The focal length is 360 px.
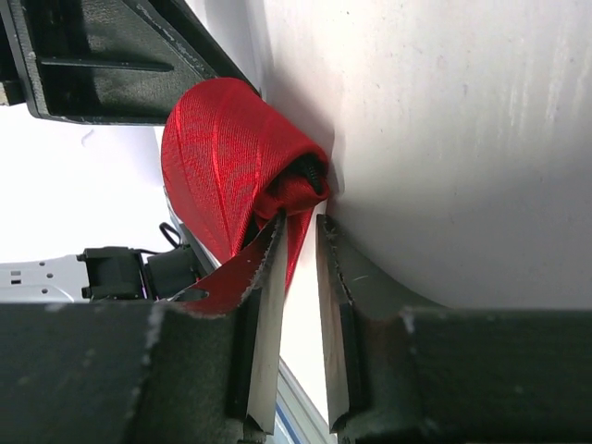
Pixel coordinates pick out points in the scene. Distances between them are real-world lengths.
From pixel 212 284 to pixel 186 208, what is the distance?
0.322ft

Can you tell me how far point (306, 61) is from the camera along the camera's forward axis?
0.510ft

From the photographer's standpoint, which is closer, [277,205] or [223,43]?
[277,205]

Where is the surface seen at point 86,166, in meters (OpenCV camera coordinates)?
(-0.499, -0.114, 0.807)

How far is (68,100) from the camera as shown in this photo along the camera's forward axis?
0.525 ft

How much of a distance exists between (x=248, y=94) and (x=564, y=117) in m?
0.12

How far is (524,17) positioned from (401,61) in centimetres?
3.6

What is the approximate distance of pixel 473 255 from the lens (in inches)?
3.86

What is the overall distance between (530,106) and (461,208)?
0.101ft

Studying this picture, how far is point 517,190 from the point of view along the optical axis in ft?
0.28

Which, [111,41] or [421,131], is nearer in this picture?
[421,131]

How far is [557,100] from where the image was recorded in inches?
2.87

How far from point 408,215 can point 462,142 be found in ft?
0.10

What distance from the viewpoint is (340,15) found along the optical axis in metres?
0.13

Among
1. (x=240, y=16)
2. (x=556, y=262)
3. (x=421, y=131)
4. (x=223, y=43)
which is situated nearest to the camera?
(x=556, y=262)

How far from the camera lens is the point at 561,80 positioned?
0.07 meters

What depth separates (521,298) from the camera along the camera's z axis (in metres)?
0.09

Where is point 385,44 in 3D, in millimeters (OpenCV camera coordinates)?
(26, -54, 112)

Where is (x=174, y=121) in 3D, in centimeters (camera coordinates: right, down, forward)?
(-5.6, -4.2, 15.5)

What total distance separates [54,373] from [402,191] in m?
0.10

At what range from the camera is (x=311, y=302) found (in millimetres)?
197

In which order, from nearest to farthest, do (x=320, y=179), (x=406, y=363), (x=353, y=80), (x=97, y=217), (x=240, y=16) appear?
(x=406, y=363), (x=353, y=80), (x=320, y=179), (x=240, y=16), (x=97, y=217)

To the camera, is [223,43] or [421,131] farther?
[223,43]
